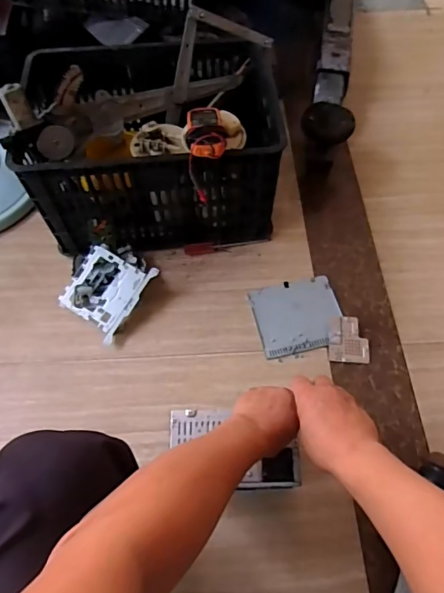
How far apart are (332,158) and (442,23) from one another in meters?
0.792

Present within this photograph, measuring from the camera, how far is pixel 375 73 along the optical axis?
1.323 metres

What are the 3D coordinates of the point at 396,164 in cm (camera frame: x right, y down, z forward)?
(46.3, -35.0, 116.9)

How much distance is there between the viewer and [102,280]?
3.160ft

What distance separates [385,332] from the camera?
0.925 meters

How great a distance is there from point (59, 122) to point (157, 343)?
1.513 ft

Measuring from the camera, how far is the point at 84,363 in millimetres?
912

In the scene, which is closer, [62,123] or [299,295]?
[62,123]

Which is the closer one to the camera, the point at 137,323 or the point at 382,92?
the point at 137,323

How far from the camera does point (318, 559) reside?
76.5 centimetres

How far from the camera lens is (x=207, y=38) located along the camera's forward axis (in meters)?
1.089

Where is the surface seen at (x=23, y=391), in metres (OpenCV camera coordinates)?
(-0.386, 0.184, 0.902)

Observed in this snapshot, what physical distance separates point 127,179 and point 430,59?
109.9 centimetres

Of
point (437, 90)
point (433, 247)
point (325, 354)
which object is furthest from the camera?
point (437, 90)

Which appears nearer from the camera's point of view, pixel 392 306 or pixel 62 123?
pixel 62 123

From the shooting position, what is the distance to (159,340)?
36.55 inches

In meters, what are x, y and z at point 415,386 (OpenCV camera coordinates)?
(0.374, 0.172, 0.875)

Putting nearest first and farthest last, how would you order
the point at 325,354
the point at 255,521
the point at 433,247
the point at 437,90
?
1. the point at 255,521
2. the point at 325,354
3. the point at 433,247
4. the point at 437,90

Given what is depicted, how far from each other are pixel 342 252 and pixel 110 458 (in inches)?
29.31

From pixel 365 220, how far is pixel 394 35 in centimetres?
80.2

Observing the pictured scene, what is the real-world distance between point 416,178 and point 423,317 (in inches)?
15.76

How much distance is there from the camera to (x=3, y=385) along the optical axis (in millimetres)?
907

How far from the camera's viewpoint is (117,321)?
35.76 inches
